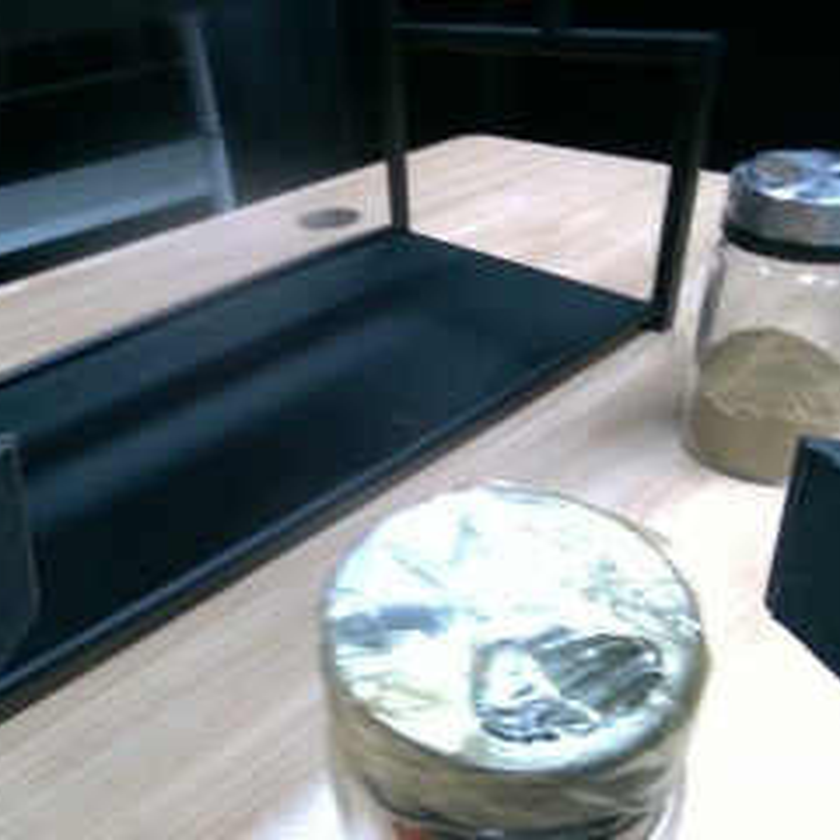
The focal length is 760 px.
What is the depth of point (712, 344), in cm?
23.3
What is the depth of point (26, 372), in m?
0.33
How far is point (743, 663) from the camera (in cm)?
18.3
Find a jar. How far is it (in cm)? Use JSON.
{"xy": [820, 204], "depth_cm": 19.0}
